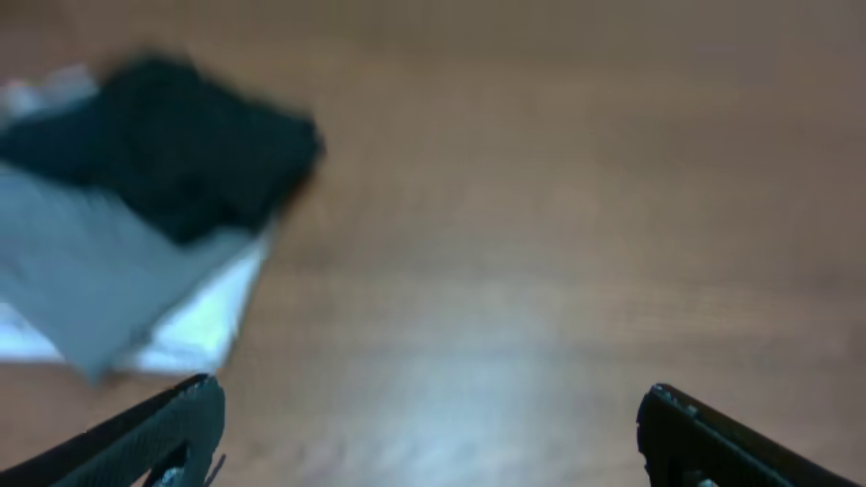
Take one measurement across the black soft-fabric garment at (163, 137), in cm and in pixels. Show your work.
Physical span ≈ 14.4 cm
Edge pixels: (130, 208), (196, 70)
Span in the image = √((196 - 130)² + (208 - 70)²) = 153 px
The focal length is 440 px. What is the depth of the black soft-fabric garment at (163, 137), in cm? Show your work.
Depth = focal length × physical span / span in the image = 440 × 14.4 / 153 = 41.4 cm
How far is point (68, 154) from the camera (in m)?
0.371
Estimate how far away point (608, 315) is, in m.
0.453
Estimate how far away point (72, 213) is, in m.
0.364
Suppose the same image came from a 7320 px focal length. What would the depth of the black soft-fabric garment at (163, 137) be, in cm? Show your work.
Depth = focal length × physical span / span in the image = 7320 × 14.4 / 153 = 688.9 cm
